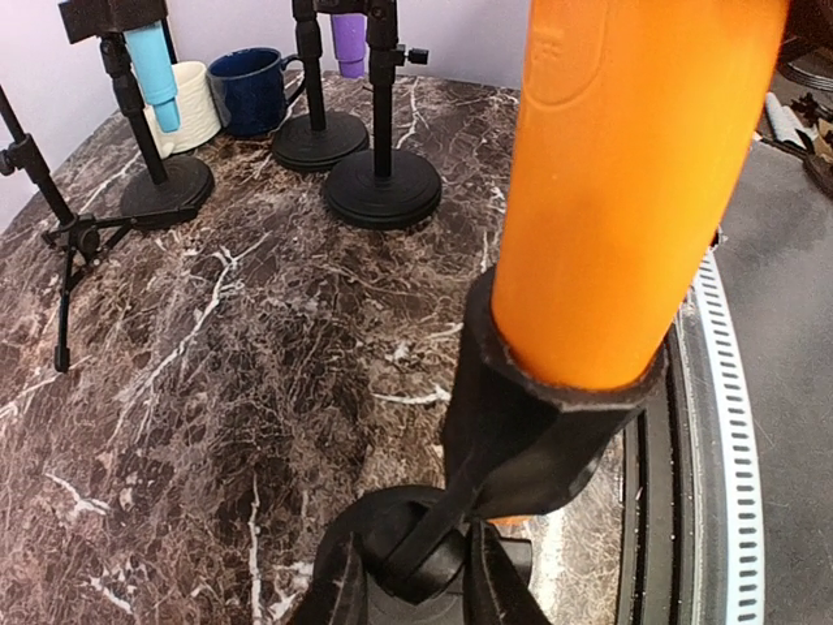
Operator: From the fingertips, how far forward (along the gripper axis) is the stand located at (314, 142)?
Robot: Close to 42.4 cm.
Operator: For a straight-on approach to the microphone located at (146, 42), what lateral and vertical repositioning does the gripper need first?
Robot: 21.3 cm to the left and 17.7 cm up, then it's aligned.
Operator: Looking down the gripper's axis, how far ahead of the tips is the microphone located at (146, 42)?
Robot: 27.3 cm along the approach axis.
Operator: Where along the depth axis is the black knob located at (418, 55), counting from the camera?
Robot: 30.3 cm from the camera.
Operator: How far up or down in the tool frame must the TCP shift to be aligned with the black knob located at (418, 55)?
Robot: The up/down move of the end effector in its own frame that lines it up with the black knob located at (418, 55) is 14.5 cm up.
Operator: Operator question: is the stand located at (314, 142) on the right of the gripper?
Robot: no
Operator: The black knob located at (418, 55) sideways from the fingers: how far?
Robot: I'd say 0.5 cm to the right.
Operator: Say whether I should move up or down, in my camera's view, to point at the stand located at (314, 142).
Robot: The answer is up.
